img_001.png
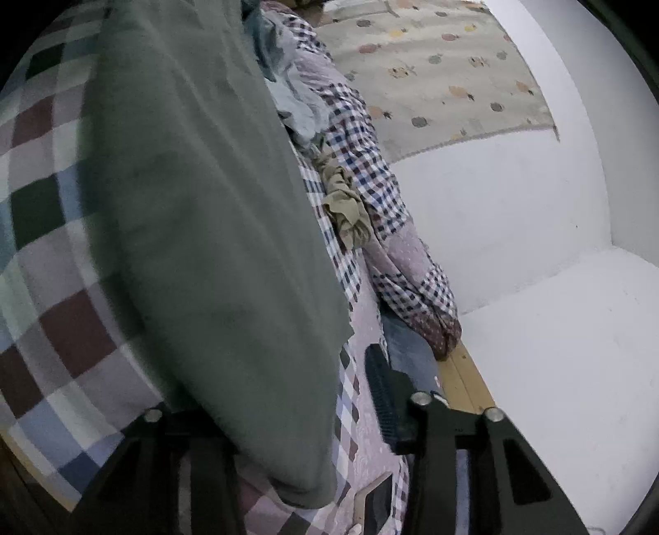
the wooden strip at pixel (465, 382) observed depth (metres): 0.964
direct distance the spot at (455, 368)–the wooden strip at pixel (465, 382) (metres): 0.114
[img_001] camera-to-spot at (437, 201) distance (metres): 1.308
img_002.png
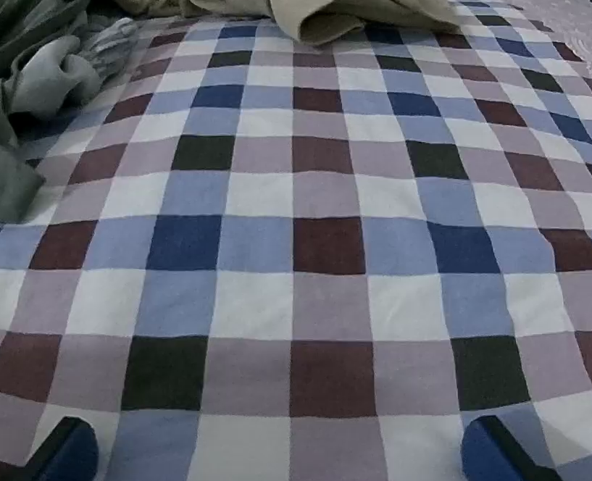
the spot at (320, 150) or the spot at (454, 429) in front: spot at (454, 429)
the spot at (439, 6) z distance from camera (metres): 0.305
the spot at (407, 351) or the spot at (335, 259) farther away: spot at (335, 259)
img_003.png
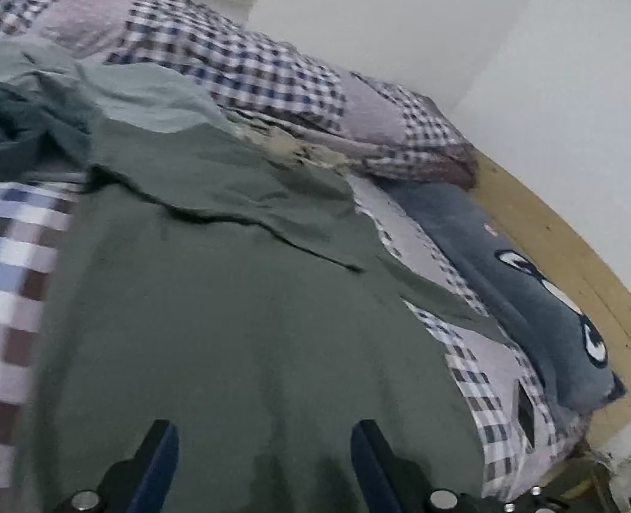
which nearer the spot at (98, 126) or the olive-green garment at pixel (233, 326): olive-green garment at pixel (233, 326)
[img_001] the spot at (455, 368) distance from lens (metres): 1.073
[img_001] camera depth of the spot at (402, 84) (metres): 1.079
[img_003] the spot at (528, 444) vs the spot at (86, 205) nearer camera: spot at (86, 205)
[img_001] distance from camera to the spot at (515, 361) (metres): 0.966
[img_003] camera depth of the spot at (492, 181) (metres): 1.386
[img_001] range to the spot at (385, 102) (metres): 1.140
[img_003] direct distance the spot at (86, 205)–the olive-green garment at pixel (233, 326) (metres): 0.168
